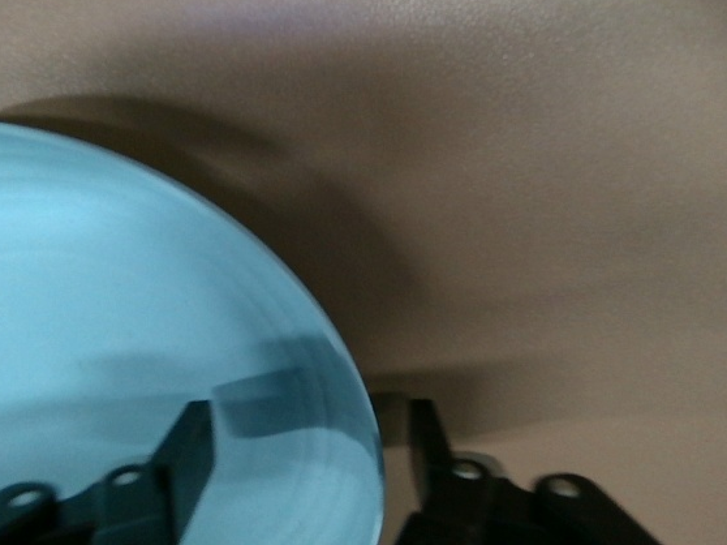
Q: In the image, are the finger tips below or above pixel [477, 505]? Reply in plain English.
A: In the image, the finger tips are above pixel [477, 505].
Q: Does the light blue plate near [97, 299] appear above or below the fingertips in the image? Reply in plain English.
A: The light blue plate near [97, 299] appears above the fingertips in the image.
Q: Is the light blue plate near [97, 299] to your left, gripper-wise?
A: Yes
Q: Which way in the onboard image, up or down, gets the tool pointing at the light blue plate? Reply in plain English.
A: It has to go up to point at the light blue plate.
